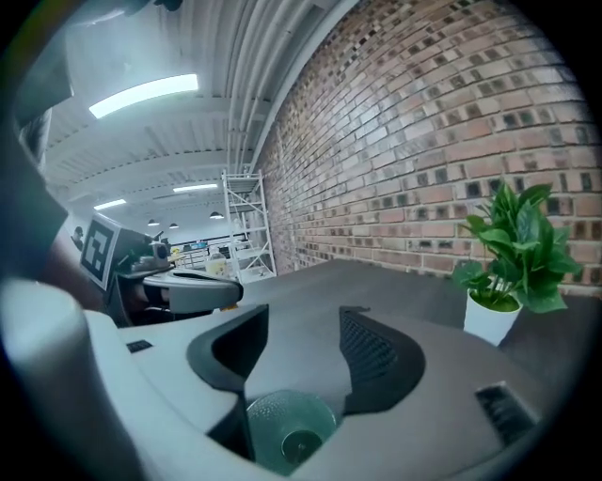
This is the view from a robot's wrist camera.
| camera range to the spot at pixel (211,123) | 178.2 centimeters |
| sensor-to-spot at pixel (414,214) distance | 44.1 centimeters |
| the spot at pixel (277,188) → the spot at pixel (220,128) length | 179.4 centimeters |
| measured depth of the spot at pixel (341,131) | 65.5 centimeters |
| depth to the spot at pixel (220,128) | 196.9 centimeters |
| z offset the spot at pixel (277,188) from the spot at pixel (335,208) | 84.8 centimeters |
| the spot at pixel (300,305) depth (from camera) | 40.5 centimeters |
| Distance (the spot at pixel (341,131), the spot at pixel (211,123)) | 247.4 centimeters |
